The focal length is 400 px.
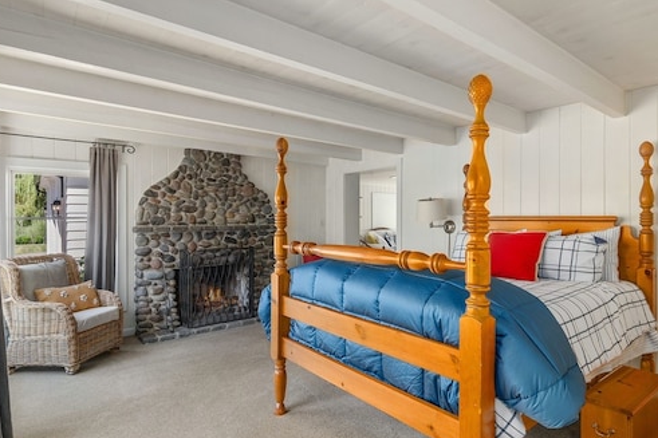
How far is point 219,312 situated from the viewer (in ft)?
16.3

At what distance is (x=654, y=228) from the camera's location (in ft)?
8.81

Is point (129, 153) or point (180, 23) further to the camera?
point (129, 153)

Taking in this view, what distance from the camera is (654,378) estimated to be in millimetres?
2037

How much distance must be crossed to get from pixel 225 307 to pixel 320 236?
1705 mm

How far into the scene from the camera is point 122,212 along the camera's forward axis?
14.9ft

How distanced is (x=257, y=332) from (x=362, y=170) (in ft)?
7.87

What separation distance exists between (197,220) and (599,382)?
4154 millimetres

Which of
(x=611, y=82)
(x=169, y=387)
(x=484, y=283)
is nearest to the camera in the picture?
(x=484, y=283)

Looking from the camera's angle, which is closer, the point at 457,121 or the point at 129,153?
the point at 457,121

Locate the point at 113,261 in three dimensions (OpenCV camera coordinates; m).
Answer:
(-2.20, 0.44, 4.39)

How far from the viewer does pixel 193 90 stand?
2427 mm

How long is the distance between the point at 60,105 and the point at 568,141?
13.1ft

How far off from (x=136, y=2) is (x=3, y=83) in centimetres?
138

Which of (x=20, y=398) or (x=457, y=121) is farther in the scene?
(x=457, y=121)

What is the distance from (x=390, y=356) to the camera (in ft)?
6.40

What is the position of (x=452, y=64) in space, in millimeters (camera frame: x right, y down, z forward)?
(746, -925, 2367)

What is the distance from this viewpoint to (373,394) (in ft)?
6.56

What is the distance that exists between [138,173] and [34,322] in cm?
177

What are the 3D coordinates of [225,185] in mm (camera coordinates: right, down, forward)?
(-1225, -403, 5023)

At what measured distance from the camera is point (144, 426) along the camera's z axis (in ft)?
8.42

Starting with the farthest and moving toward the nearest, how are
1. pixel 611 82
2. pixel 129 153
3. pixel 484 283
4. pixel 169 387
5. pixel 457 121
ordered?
pixel 129 153
pixel 457 121
pixel 169 387
pixel 611 82
pixel 484 283

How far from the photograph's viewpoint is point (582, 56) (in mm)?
2218
